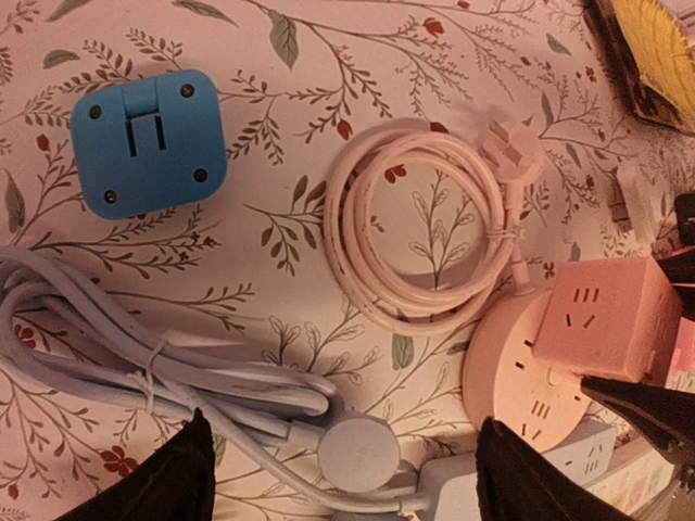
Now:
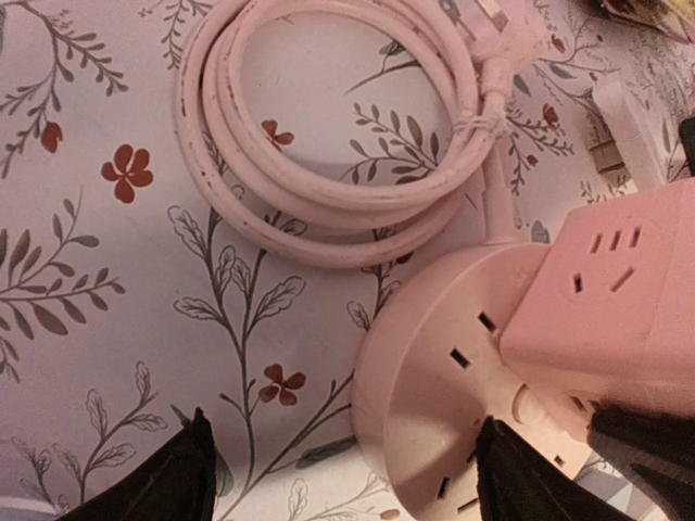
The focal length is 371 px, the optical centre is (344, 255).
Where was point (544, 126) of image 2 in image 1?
[586, 188]
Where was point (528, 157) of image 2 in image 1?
[575, 205]
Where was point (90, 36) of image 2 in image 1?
[365, 71]
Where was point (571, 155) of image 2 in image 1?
[598, 208]
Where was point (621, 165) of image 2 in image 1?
[627, 219]
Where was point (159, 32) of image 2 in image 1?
[407, 86]
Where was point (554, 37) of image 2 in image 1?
[599, 130]
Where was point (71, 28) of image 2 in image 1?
[350, 60]
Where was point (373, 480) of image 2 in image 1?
hidden
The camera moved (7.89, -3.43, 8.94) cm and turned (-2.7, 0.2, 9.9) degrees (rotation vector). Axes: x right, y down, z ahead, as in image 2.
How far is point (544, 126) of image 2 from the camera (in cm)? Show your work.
Same point in image 1: (586, 188)
Lens distortion: too large to triangulate
Depth by eye ≈ 14.5 cm
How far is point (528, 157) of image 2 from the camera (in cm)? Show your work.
Same point in image 1: (575, 205)
Lens distortion: too large to triangulate
Depth by eye ≈ 14.1 cm
